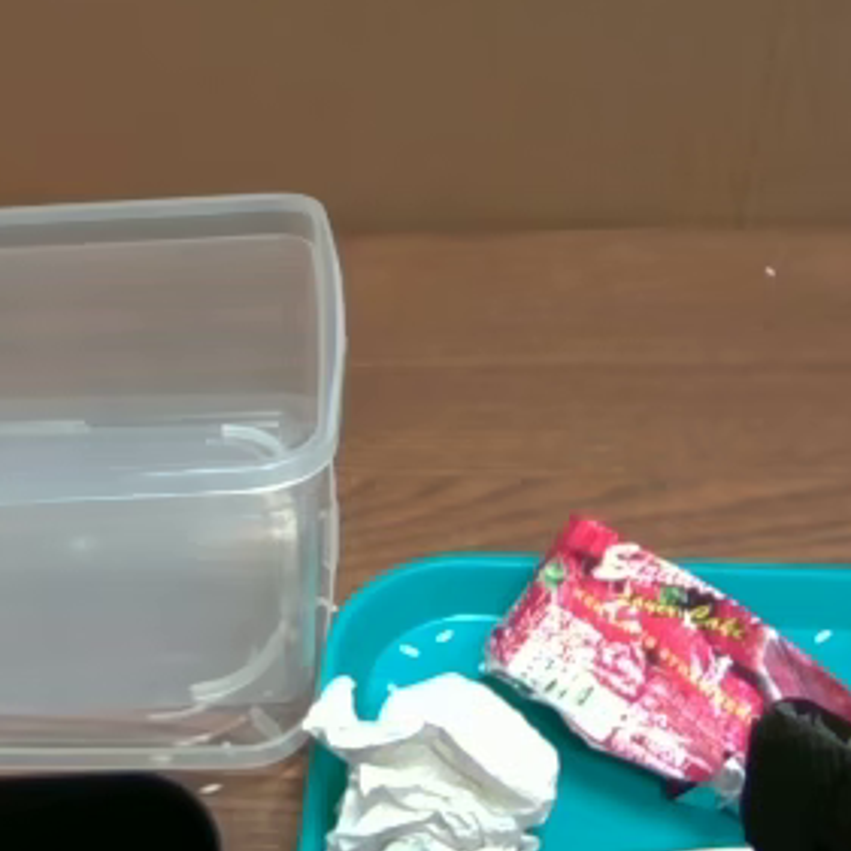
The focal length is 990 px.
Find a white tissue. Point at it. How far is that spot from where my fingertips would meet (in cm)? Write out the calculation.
Where the fingertips would meet: at (271, 739), depth ≈ 9.5 cm
White tissue: at (449, 764), depth ≈ 24.5 cm
Ahead = object depth - fingertip depth = 24.5 - 9.5 = 15.0 cm
Right of the fingertips ≈ 4.3 cm
Down from the fingertips ≈ 6.0 cm
Straight-line distance = sqrt(ahead^2 + right^2 + down^2) = sqrt(15.0^2 + 4.3^2 + 6.0^2) = 16.7 cm
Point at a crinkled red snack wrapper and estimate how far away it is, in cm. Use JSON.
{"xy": [625, 643], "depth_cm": 29.1}
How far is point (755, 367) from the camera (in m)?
0.457
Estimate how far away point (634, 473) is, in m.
0.397
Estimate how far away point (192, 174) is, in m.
0.622
